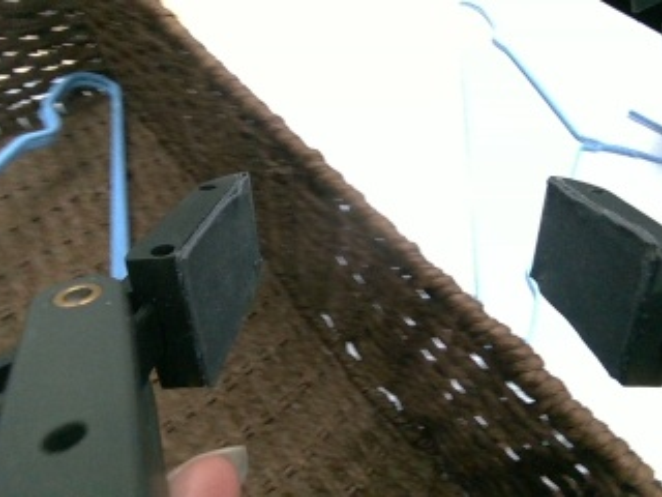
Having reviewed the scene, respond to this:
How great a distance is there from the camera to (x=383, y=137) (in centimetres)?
34.5

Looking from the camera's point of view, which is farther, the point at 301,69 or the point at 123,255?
the point at 301,69

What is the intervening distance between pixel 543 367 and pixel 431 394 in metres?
0.06

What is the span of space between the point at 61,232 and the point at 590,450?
282mm

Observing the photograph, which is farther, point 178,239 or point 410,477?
point 410,477

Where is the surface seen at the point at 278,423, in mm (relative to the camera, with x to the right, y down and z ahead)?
(-25, 85, 221)

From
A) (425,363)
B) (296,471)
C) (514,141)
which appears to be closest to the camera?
(425,363)

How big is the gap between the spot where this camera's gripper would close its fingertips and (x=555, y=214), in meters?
0.04

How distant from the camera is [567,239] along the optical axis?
0.10 m

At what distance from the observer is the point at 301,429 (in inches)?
8.66

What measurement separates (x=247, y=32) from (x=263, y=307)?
0.27 meters

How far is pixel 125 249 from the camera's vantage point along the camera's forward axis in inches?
10.39

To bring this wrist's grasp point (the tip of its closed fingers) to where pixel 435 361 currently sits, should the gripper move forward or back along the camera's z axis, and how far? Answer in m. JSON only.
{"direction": "forward", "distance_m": 0.056}

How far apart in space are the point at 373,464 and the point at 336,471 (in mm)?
18

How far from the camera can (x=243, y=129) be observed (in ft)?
0.64

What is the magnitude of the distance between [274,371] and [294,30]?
12.46 inches

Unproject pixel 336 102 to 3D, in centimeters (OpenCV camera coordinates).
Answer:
(0.5, -11.7, 36.2)

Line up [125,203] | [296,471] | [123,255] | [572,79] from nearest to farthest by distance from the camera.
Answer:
[296,471], [123,255], [125,203], [572,79]

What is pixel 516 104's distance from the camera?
38.4 centimetres

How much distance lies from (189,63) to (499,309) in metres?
0.22

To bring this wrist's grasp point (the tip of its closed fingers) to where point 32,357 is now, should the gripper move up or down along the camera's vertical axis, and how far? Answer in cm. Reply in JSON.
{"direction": "down", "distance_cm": 1.9}

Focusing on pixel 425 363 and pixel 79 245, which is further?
pixel 79 245

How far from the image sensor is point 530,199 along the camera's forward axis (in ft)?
1.06

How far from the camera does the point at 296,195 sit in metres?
0.19

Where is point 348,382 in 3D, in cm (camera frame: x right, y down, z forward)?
(1.0, 7.0, 23.5)

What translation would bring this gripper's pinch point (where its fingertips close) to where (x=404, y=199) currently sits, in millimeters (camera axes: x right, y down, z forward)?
(37, -30, 206)

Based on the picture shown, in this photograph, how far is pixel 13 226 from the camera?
273 millimetres
